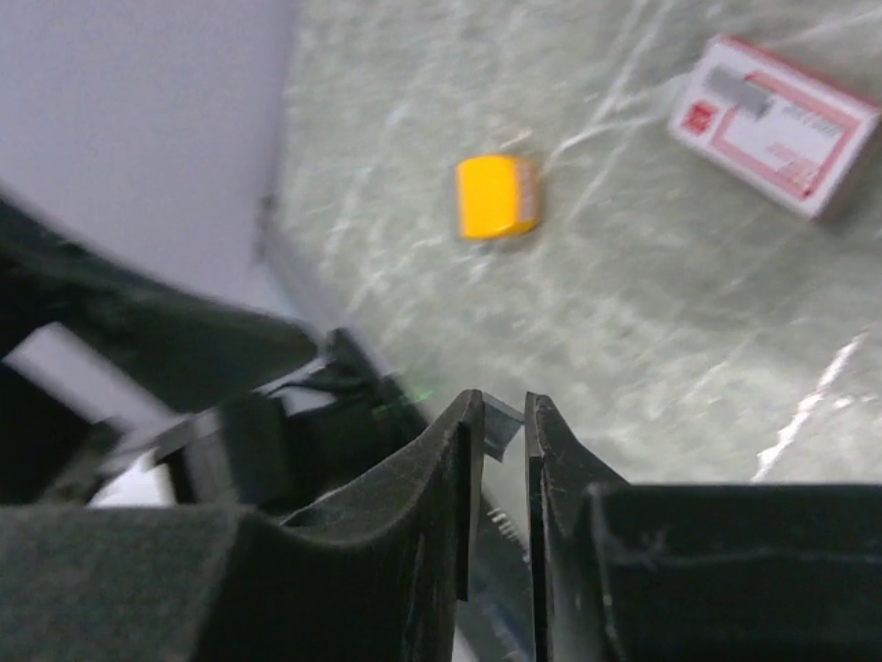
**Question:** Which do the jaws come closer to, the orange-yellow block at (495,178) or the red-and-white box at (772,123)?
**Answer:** The red-and-white box.

